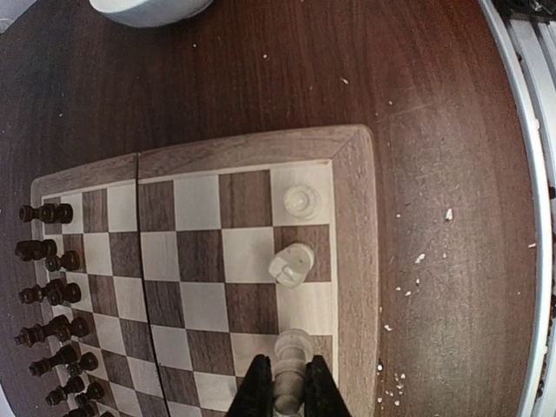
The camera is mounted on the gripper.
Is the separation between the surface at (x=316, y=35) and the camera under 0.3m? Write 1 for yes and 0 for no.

1

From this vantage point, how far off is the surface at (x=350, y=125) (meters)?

about 0.147m

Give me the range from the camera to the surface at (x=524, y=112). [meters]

about 0.146m

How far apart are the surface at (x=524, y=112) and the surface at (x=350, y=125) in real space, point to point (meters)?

about 0.131m

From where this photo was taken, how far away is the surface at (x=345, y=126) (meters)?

about 0.148m

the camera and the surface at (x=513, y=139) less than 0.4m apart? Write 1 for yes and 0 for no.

1

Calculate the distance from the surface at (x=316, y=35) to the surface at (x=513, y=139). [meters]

about 0.151m

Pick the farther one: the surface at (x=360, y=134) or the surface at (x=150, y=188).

the surface at (x=150, y=188)

